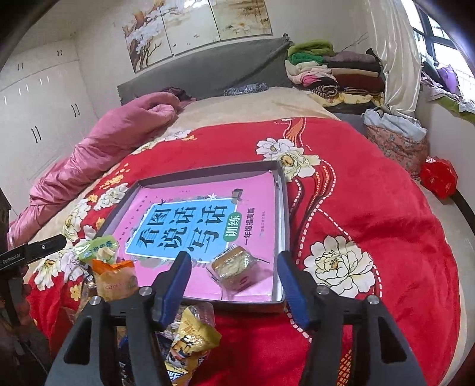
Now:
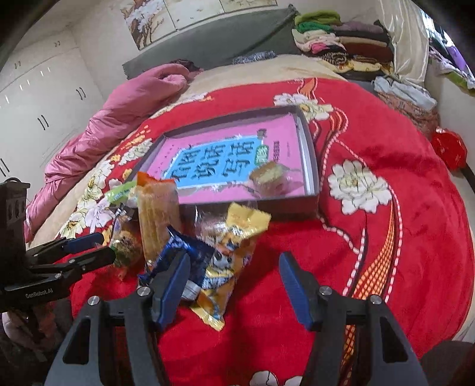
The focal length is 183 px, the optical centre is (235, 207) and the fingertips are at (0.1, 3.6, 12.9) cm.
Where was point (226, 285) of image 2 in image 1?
[182, 378]
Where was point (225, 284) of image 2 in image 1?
[181, 377]
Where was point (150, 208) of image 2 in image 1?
[108, 296]
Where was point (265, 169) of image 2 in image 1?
[229, 258]
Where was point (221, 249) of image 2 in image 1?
[174, 353]
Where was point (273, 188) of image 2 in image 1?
[237, 281]
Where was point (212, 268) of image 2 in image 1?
[168, 363]
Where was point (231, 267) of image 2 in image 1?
[185, 368]
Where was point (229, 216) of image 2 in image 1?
[182, 322]
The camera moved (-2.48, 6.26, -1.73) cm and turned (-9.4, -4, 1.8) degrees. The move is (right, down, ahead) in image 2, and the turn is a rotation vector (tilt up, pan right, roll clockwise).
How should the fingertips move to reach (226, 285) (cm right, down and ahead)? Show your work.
Match in image 1: (182, 378)
Lens distortion: too large to triangulate
Estimated depth ≈ 13.9 cm
Right of the camera ≈ -0.8 cm
Down from the camera ≈ 6.3 cm
Offset = (right, down, depth) − fingertips = (-0.8, 6.3, 13.9) − (0.1, 3.6, 12.9) = (-0.9, 2.7, 1.0) cm
Is that point where the fingertips would close? no
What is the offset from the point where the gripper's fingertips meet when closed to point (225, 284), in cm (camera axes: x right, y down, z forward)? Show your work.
Match in image 1: (181, 377)
Lens distortion: too large to triangulate
Estimated depth ≈ 13.8 cm
Right of the camera ≈ -0.8 cm
Down from the camera ≈ 6.2 cm
Offset = (right, down, depth) − fingertips = (-0.8, 6.2, 13.8) − (0.1, 3.6, 12.9) = (-0.9, 2.6, 0.9) cm
Is that point where the fingertips would close? no
